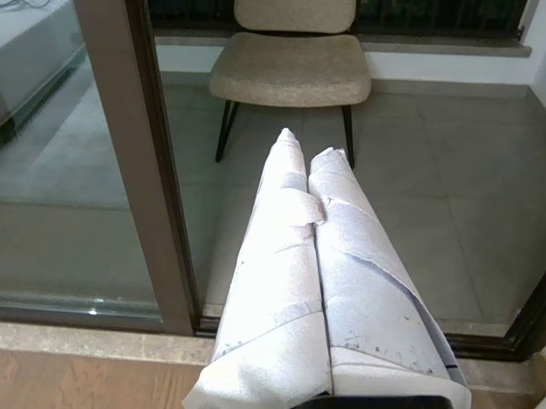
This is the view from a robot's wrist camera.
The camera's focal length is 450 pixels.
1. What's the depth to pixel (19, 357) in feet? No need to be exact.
4 feet
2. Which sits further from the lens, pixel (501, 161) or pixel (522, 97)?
pixel (522, 97)
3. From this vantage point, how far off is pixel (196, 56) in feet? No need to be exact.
8 feet
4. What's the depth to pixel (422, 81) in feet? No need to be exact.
8 feet
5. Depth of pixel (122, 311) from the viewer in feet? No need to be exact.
4 feet
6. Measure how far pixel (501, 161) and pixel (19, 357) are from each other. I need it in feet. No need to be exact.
6 feet
